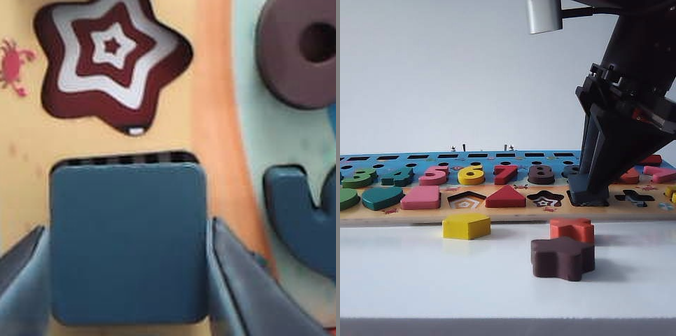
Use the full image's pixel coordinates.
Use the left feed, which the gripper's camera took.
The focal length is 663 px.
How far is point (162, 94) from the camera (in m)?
0.147
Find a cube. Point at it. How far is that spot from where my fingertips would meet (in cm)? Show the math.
Where the fingertips would meet: at (127, 243), depth: about 13.7 cm
Cube: at (127, 243), depth: about 13.1 cm
Ahead = object depth - fingertip depth = 13.1 - 13.7 = -0.6 cm
Right of the fingertips: about 0.0 cm
Down from the fingertips: about -0.1 cm
Total distance = sqrt(ahead^2 + right^2 + down^2) = sqrt((-0.6)^2 + 0.0^2 + (-0.1)^2) = 0.6 cm
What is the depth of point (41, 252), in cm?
12.6
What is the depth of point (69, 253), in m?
0.132
